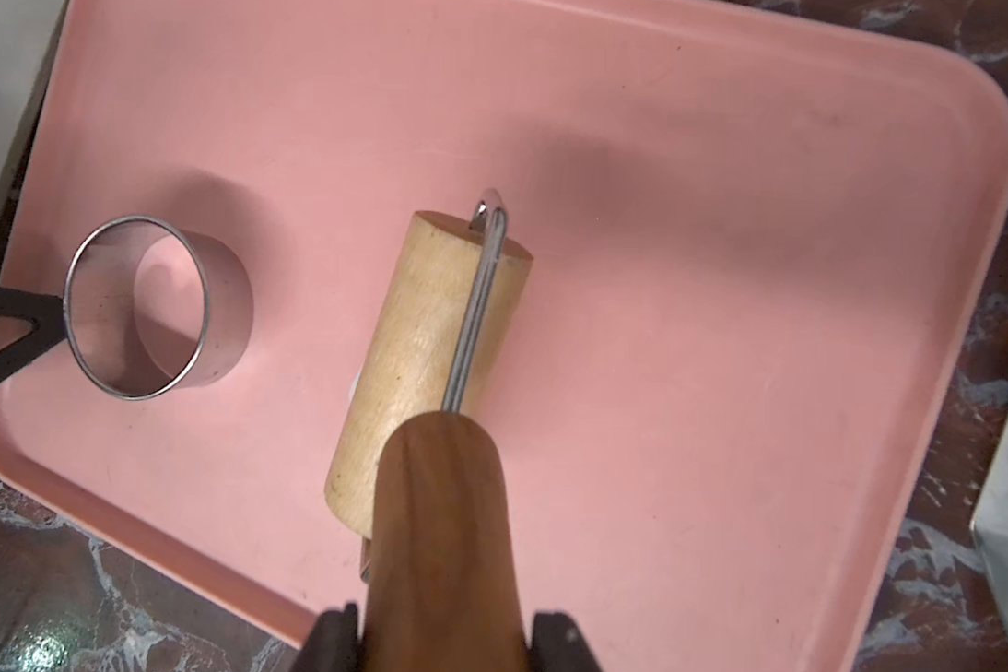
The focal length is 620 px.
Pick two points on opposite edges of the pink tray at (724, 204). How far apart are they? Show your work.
Real size: about 38.1 cm
Edges: (30, 170), (916, 472)
Size in the image = sqrt((916 - 30)^2 + (472 - 170)^2) = 936 px
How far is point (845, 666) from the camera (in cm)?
20.4
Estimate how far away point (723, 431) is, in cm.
22.4
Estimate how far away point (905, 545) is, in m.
0.21
